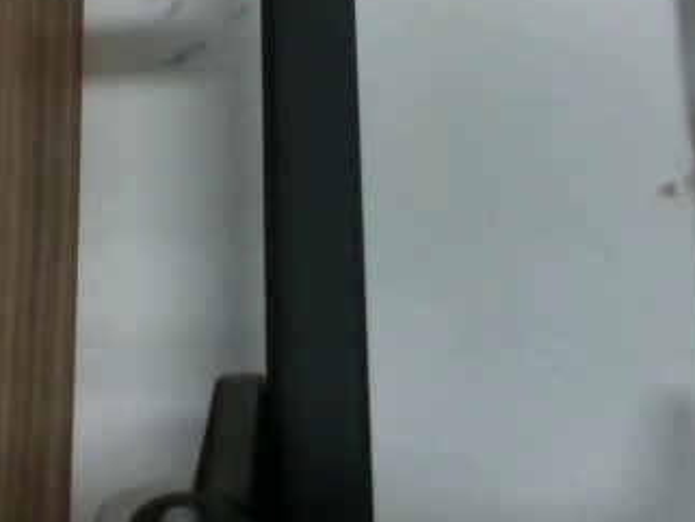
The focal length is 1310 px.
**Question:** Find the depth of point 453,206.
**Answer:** Somewhere near 260 mm.

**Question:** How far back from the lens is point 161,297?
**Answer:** I'd estimate 257 mm.

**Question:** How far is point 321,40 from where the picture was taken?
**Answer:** Point 321,40 sits about 180 mm away.

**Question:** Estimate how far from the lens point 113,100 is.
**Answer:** The camera is 269 mm from point 113,100.

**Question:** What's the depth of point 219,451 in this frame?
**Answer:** Close to 154 mm.

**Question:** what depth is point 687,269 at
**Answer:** Estimated at 256 mm.

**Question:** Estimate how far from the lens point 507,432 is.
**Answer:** Maybe 248 mm.

